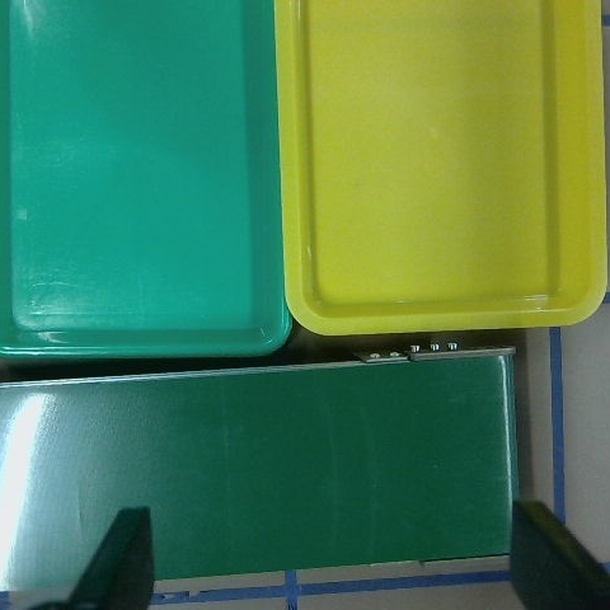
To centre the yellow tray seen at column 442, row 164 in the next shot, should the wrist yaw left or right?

Right

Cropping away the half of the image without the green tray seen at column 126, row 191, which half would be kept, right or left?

Left

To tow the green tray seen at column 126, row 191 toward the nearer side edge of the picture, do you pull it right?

No

